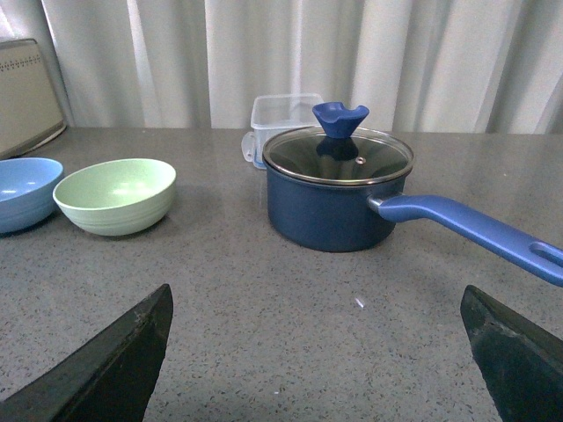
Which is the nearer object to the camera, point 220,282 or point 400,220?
point 400,220

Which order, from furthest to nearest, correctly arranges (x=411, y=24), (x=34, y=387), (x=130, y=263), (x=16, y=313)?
(x=411, y=24) > (x=130, y=263) > (x=16, y=313) > (x=34, y=387)

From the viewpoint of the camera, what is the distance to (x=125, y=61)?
0.715m

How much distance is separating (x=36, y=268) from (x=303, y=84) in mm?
559

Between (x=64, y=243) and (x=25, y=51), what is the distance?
1.555ft

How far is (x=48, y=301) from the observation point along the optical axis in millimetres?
322

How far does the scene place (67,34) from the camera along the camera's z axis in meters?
0.672

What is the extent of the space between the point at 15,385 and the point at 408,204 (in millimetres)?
337

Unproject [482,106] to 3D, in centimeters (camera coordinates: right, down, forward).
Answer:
(41.8, -22.7, 72.5)

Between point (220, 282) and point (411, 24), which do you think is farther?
point (411, 24)

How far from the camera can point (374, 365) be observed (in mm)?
266

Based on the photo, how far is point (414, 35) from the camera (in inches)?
26.43

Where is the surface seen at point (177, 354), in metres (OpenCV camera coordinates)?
(-0.082, 0.109, 0.273)

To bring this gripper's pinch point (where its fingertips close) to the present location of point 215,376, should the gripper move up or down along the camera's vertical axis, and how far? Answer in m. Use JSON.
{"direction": "down", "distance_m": 0.097}

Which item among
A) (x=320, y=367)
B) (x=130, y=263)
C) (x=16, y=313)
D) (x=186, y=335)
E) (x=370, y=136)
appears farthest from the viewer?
(x=370, y=136)

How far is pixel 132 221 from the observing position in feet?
1.265

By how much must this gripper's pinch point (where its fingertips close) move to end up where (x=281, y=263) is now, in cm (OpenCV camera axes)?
(-0.8, 2.8, 26.9)

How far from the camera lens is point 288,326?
0.977 ft

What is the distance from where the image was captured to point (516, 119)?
749 millimetres

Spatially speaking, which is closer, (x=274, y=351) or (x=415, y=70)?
(x=274, y=351)

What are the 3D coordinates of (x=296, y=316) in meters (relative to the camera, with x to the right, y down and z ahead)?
(0.013, 0.088, 0.307)

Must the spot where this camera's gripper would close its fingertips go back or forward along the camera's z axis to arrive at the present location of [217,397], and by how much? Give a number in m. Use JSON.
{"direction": "forward", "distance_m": 0.143}

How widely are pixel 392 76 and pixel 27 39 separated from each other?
0.706 meters

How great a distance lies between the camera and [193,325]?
11.72 inches

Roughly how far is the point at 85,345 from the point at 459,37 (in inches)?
30.87

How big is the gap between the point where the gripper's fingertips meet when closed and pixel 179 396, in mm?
196

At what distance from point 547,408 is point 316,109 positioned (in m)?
0.351
